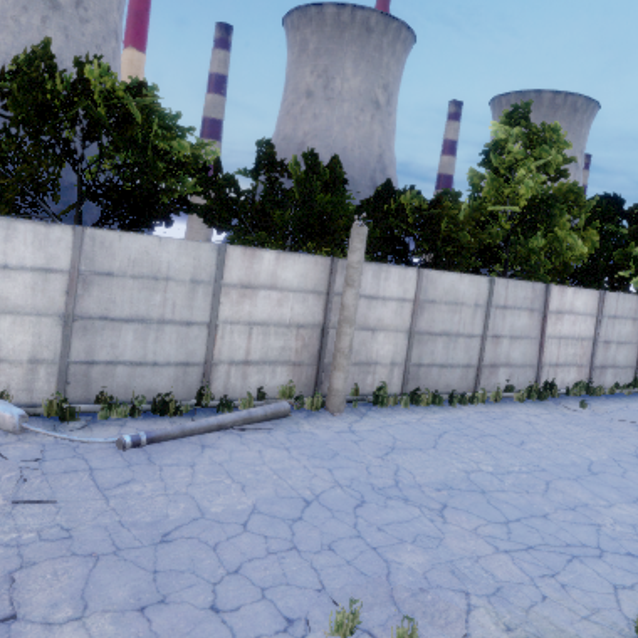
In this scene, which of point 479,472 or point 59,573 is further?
point 479,472

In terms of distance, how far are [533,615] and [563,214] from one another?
17.2m

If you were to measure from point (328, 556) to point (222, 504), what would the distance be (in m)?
1.88

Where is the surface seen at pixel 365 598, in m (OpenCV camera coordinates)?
(0.55, 3.22, 6.55)

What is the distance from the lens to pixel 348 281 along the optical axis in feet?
42.6

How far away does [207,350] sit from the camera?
12688mm

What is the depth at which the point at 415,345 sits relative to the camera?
616 inches

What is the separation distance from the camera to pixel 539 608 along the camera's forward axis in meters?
6.83

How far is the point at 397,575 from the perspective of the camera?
715 cm

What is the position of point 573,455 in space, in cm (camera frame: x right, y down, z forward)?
(589, 312, 1256)

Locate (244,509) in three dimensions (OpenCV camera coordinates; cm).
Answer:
(-110, 279, 829)

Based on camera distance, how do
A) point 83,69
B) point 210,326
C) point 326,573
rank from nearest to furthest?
point 326,573 → point 210,326 → point 83,69

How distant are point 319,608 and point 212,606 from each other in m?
1.17

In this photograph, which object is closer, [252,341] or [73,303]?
[73,303]

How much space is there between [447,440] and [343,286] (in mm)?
4328

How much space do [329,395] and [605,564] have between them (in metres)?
6.85

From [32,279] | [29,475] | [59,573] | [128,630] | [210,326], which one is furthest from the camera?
[210,326]

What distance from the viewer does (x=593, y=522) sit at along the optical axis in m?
9.30

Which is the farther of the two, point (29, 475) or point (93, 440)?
point (93, 440)

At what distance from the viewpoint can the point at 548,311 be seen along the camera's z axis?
1831 cm

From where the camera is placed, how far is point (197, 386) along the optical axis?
41.9 feet

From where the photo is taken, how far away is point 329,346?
14.3 meters

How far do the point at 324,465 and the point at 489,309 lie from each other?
891 cm
